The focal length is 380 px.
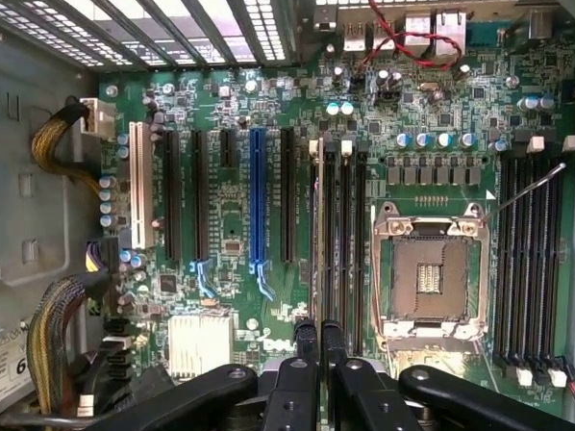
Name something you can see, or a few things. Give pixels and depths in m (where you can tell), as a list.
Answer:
- white end latches (314,146)
- square metal processor socket (430,268): 0.254 m
- large green motherboard (227,240): 0.267 m
- thin green ram stick (319,230)

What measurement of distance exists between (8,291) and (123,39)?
0.505 feet

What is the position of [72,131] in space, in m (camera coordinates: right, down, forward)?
(-0.146, -0.057, 0.255)

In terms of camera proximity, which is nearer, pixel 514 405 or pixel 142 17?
pixel 514 405

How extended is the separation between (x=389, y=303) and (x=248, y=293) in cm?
9.8

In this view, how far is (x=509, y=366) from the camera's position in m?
0.237

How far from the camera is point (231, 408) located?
9.5 centimetres

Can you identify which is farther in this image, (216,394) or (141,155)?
(141,155)

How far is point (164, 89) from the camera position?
0.263m

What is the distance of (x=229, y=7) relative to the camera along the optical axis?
0.585ft

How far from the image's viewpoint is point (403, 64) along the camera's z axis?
0.251 m

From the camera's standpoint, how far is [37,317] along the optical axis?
0.191m

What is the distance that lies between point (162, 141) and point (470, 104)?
0.676 feet

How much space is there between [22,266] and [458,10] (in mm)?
287

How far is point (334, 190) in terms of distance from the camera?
0.835 feet

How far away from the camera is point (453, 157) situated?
0.249 metres

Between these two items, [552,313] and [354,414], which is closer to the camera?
[354,414]

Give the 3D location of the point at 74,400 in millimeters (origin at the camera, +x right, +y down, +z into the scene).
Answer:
(-121, 106, 210)
